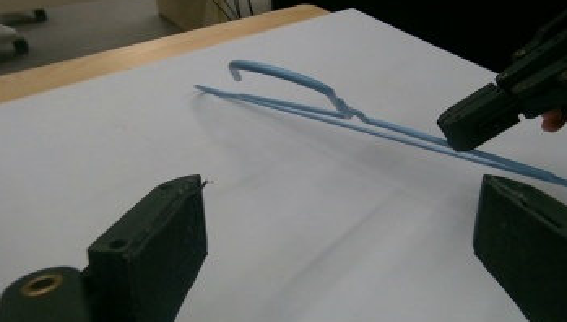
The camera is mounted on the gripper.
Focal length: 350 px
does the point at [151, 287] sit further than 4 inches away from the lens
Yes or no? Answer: no
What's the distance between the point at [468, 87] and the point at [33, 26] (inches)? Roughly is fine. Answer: approximately 79 inches
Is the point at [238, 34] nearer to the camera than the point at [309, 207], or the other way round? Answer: the point at [309, 207]
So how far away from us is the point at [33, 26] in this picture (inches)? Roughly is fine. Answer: approximately 69 inches
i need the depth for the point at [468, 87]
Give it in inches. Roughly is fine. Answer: approximately 17 inches
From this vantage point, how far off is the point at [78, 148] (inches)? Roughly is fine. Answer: approximately 12 inches
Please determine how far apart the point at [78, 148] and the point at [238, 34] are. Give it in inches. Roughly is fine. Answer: approximately 12 inches
